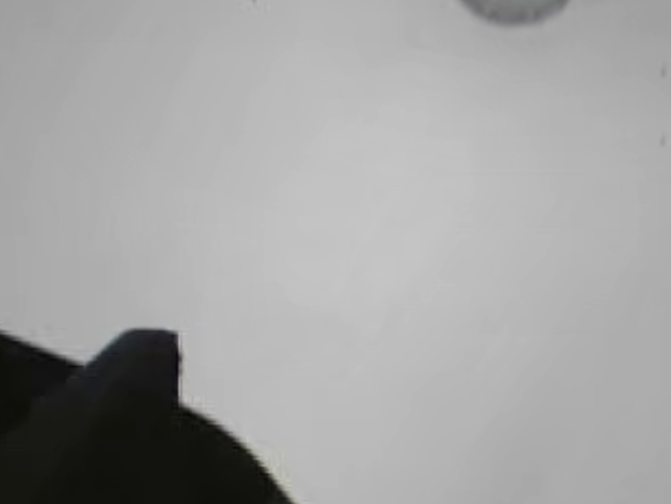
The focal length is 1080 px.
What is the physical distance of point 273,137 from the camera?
270 millimetres

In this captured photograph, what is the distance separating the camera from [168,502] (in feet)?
0.389

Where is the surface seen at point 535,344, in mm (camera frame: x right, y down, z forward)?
(51, 24, 276)

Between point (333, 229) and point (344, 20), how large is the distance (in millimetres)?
55

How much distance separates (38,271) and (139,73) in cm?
6.7

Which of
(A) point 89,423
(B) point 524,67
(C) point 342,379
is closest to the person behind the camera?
(A) point 89,423

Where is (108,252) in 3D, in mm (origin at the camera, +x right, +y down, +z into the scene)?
(-60, 0, 297)

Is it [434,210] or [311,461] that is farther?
[311,461]

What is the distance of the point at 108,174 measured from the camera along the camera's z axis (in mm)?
287

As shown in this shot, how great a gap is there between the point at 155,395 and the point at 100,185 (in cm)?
18.5

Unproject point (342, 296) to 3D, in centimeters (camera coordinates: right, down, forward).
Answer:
(0.2, 1.1, 28.5)

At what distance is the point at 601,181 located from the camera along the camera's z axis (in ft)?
0.829

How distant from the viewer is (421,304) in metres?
0.280

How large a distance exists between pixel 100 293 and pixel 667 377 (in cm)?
15.3

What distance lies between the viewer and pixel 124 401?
10.4 centimetres

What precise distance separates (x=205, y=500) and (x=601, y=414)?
1.444ft

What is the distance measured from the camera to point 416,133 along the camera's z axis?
260 millimetres

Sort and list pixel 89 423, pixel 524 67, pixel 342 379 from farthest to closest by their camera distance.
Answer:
pixel 342 379
pixel 524 67
pixel 89 423

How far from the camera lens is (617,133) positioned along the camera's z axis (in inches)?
9.71

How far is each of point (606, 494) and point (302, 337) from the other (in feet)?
0.301

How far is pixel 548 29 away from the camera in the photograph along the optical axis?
24.1 cm

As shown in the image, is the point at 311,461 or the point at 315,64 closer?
the point at 315,64

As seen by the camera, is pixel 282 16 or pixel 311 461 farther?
pixel 311 461
